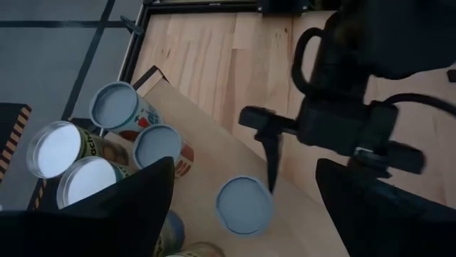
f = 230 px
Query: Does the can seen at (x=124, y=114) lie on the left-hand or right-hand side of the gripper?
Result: left
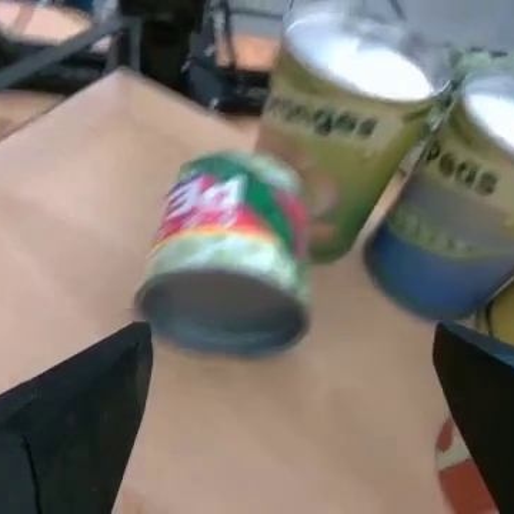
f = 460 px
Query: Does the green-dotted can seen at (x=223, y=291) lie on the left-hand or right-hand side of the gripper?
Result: left
